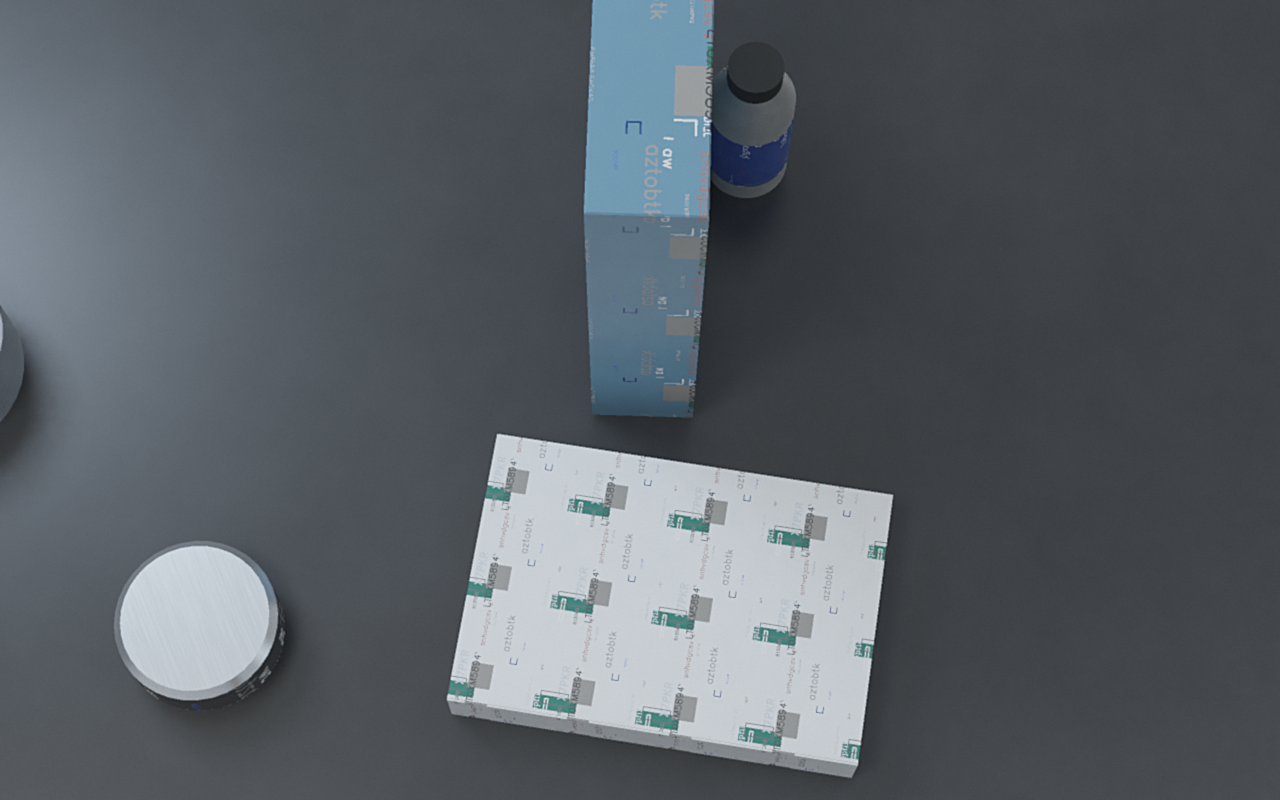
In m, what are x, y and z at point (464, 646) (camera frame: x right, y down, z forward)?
(-0.091, 0.127, 1.220)

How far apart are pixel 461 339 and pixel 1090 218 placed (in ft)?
1.19

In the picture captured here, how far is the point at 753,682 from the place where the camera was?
1214 mm

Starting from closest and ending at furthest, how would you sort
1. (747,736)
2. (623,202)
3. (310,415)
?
(623,202), (747,736), (310,415)

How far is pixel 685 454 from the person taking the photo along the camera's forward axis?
1292mm

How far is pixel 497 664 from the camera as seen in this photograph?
121.7 centimetres

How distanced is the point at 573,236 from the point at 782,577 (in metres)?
0.24

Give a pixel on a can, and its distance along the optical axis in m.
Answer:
(199,625), 1.223 m

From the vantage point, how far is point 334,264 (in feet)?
4.36

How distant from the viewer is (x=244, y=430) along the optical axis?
129.6 cm

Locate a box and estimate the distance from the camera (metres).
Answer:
(647, 202), 1.043 metres

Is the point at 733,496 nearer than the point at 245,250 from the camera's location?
Yes

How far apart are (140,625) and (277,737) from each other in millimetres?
93

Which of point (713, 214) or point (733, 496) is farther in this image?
point (713, 214)

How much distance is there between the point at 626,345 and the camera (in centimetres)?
119.6

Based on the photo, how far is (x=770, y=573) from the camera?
1.23 metres

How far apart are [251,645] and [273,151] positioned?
0.982ft

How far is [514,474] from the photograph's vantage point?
1.25 metres

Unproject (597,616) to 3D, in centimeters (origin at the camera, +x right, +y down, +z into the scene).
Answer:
(-2.2, 11.2, 122.5)
